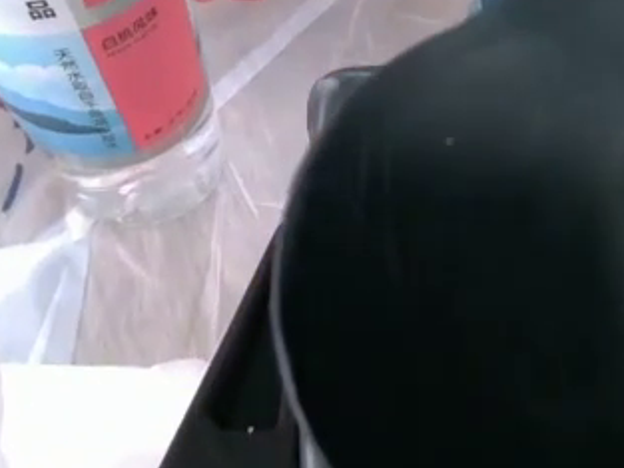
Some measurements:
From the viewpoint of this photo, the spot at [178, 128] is 196 mm away.
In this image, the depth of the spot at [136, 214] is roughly 235 mm.
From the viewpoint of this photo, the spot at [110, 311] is 229 mm away.
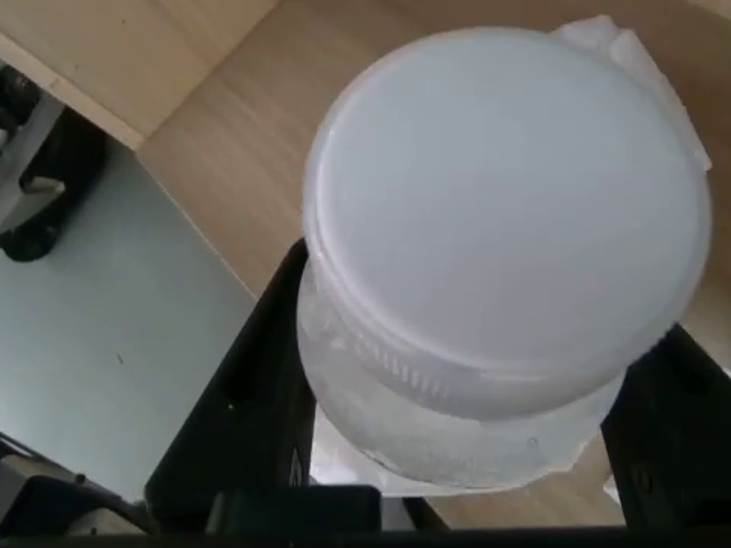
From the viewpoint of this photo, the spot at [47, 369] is 1543 mm away.
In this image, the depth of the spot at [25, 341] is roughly 1605 mm.
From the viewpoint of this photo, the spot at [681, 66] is 428 mm away.
